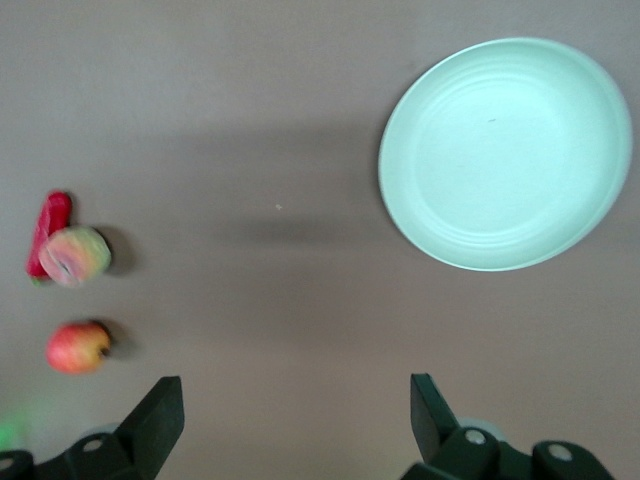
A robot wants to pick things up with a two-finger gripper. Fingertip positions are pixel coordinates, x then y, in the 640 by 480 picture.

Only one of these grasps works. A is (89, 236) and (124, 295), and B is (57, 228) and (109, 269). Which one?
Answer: B

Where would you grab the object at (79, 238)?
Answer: [[61, 224], [96, 283]]

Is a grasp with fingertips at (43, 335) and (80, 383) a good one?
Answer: No

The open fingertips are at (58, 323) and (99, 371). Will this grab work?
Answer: Yes

